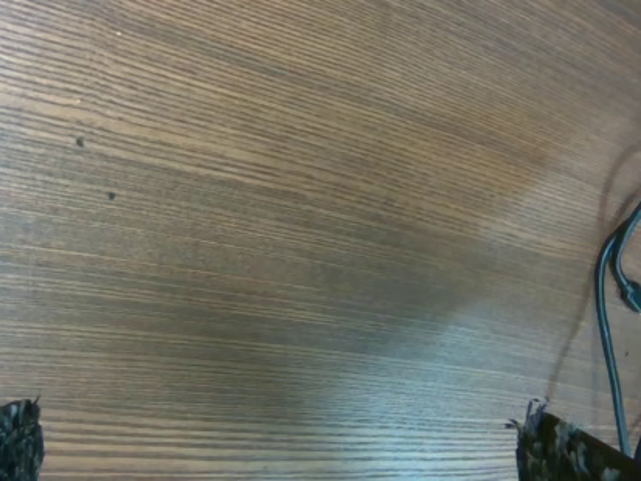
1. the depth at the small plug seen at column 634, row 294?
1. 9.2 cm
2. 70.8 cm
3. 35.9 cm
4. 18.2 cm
3.
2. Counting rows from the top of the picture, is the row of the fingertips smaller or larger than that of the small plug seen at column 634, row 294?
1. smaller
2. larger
2.
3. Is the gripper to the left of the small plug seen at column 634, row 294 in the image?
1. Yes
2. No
1.
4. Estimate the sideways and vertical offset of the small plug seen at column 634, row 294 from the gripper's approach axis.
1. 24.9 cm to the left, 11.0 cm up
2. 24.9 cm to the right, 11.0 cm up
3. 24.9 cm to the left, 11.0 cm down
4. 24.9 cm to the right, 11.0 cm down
4.
